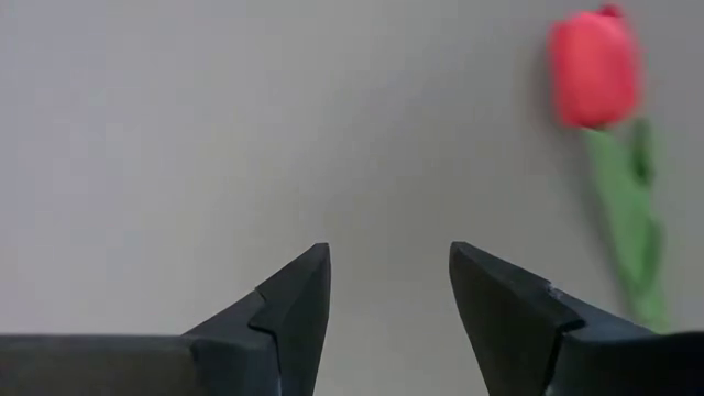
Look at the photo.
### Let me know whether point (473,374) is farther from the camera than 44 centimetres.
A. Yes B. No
B

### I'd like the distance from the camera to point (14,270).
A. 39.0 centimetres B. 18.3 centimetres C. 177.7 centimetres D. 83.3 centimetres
B

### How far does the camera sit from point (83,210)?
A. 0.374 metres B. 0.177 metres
B

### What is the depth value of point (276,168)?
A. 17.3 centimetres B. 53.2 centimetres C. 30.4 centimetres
A

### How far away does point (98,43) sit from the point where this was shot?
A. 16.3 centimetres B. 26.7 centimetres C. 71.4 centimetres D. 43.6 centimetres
A

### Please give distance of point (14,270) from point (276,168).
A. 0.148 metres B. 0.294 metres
A

